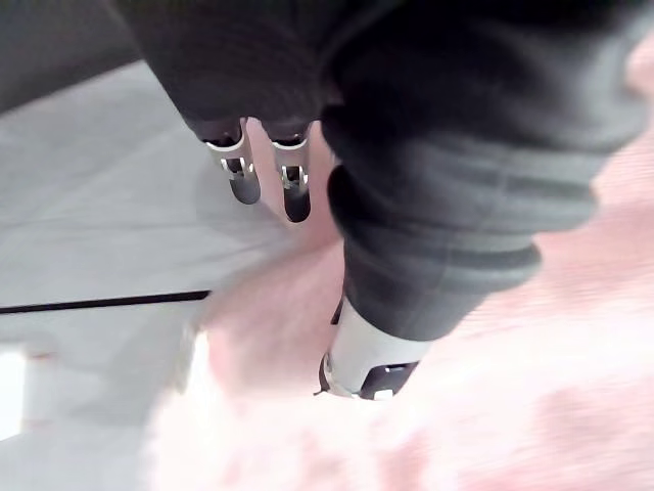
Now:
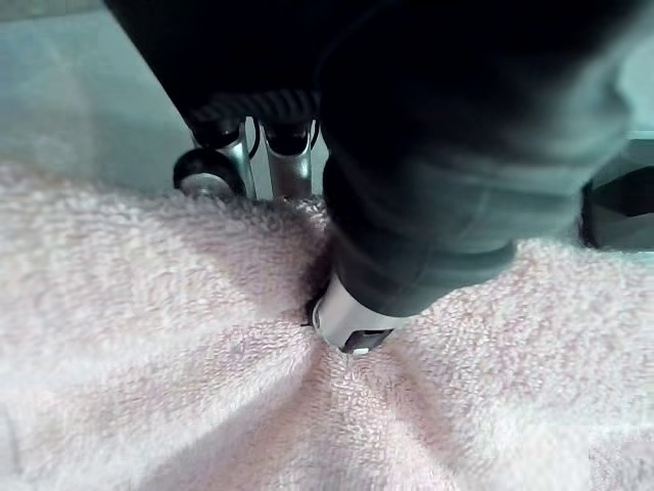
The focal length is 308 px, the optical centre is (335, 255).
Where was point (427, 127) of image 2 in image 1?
on the gripper
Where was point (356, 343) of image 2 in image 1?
on the gripper
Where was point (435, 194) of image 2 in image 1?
on the gripper
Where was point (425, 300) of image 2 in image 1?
on the gripper
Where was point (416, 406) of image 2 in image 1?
out of view
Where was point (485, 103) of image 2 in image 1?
on the gripper
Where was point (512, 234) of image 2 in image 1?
on the gripper
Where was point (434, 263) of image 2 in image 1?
on the gripper
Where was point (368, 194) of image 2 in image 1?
on the gripper
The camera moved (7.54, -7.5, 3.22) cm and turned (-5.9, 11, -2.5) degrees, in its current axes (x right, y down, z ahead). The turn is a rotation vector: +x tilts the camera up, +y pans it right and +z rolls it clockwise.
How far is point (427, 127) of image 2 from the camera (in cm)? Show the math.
Same point in image 1: it moves with the camera, so can't triangulate
Estimated depth ≈ 5.1 cm
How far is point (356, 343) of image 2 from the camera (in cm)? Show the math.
Same point in image 1: it moves with the camera, so can't triangulate
Estimated depth ≈ 9.3 cm
